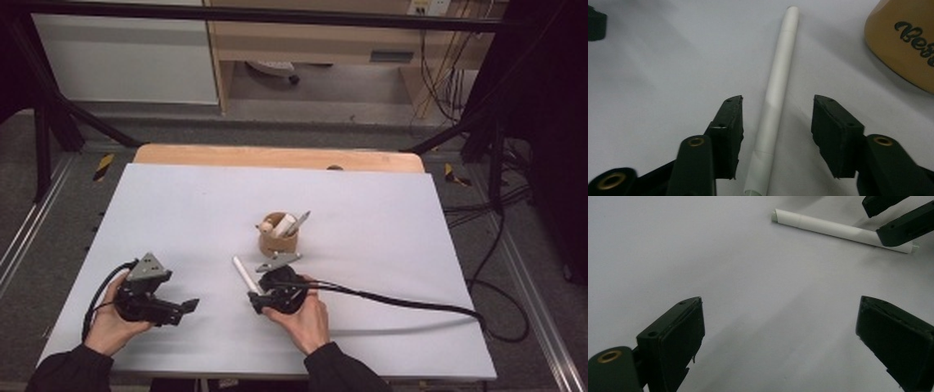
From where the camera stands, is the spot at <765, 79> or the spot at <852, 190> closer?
the spot at <852, 190>
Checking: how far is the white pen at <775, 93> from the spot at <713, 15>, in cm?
about 10.1 centimetres
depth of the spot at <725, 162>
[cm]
about 7.0 centimetres
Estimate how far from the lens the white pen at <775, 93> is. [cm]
about 12.7 centimetres
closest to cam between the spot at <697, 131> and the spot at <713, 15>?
the spot at <697, 131>
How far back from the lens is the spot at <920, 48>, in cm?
about 10.0 centimetres
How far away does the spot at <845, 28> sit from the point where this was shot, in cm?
about 15.0 centimetres
